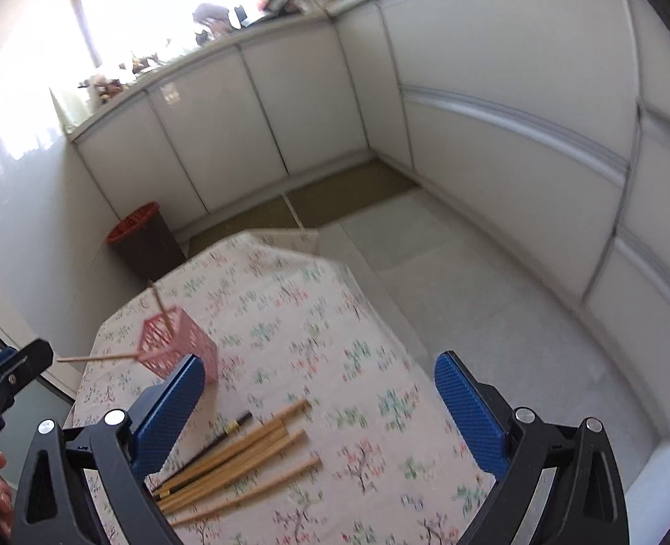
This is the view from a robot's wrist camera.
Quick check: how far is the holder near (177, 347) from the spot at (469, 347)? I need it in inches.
22.3
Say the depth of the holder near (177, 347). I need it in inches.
11.6
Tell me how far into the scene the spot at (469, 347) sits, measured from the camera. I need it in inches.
22.6
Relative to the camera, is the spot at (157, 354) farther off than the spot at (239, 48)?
no
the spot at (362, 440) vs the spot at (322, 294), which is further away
spot at (322, 294)
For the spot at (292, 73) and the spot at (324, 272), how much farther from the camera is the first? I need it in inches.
19.2
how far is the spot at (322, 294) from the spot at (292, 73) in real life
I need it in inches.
39.5
